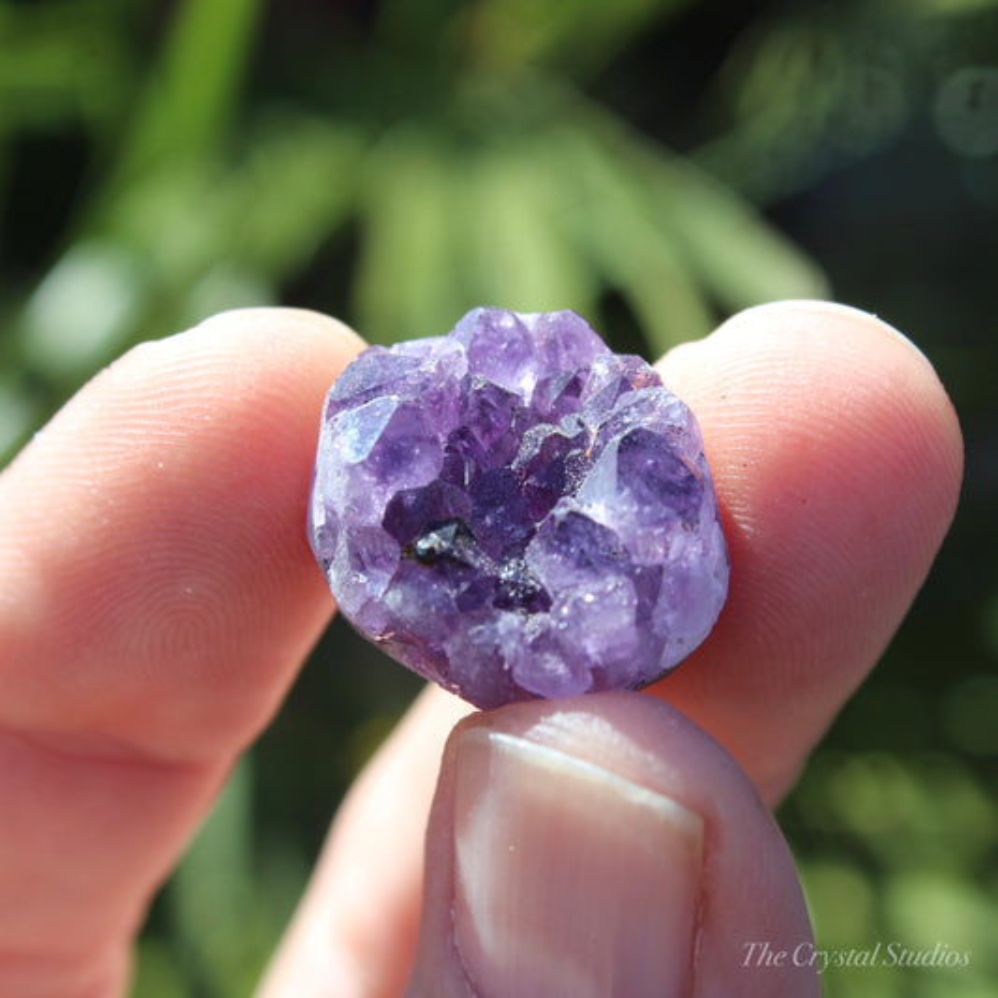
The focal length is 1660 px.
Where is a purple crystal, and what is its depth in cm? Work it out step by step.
Pixel: (519, 512)
Edge pixels: (328, 407), (714, 620)
Apparent span = √((714 - 328)² + (620 - 407)²) = 441 px
Real span ≈ 2.4 cm
Distance from the camera = focal length · real span / apparent span = 1660 · 2.4 / 441 = 9.0 cm
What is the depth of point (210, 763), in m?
0.111
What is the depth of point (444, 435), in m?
0.093
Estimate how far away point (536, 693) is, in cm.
8.8
